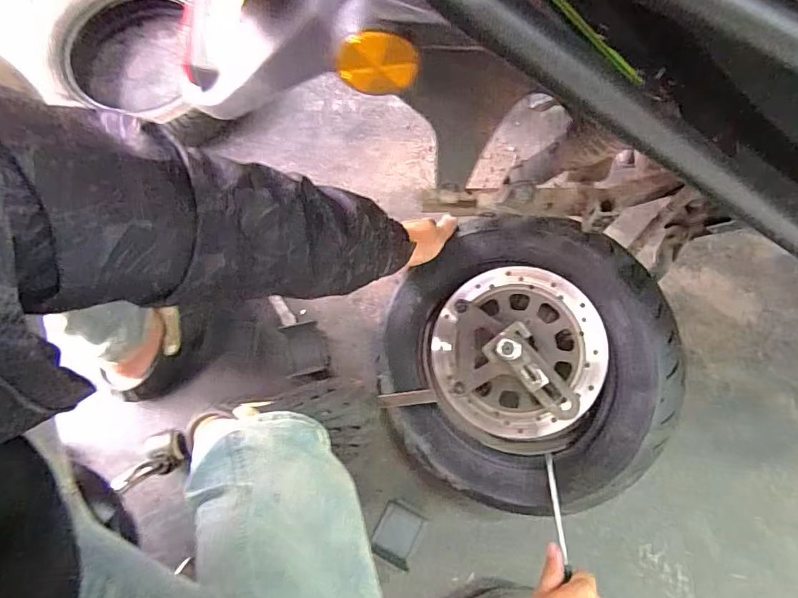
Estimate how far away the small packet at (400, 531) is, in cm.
72.4
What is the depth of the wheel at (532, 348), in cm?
64.4
